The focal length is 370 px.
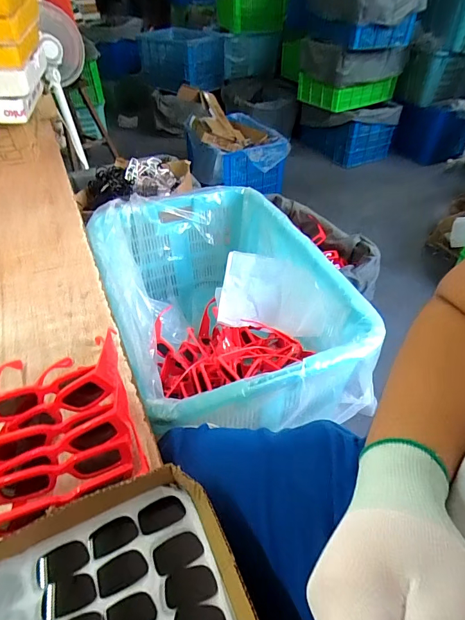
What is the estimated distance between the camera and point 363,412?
0.72 meters

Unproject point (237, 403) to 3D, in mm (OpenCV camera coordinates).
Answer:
(8, 150, 593)

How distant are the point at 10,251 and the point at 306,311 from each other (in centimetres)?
67.2

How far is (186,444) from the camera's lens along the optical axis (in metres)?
0.50

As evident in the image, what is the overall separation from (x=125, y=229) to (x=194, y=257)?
0.24 m

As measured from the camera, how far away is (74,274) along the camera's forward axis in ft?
2.46

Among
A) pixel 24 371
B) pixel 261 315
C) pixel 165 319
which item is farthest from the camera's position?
pixel 165 319

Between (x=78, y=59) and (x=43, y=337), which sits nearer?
(x=43, y=337)

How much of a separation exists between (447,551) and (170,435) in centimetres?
38.8

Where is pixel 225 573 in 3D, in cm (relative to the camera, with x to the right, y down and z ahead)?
(-0.7, 26.4, 37.0)

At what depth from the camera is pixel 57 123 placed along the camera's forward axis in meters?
2.29

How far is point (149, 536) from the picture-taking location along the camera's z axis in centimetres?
39.3

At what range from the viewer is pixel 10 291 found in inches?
28.06

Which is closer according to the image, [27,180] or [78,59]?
[27,180]

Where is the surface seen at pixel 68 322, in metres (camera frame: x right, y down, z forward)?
(-0.290, 0.022, 0.652)

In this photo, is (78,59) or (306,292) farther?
(78,59)

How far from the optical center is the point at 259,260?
915 mm

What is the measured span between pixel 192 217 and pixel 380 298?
137.0 centimetres

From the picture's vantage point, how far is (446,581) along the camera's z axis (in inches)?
6.83

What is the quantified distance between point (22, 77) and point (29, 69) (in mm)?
53

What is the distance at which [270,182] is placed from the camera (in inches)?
103.23

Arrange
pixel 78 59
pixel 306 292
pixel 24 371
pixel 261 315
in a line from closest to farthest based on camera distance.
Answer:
pixel 24 371, pixel 306 292, pixel 261 315, pixel 78 59
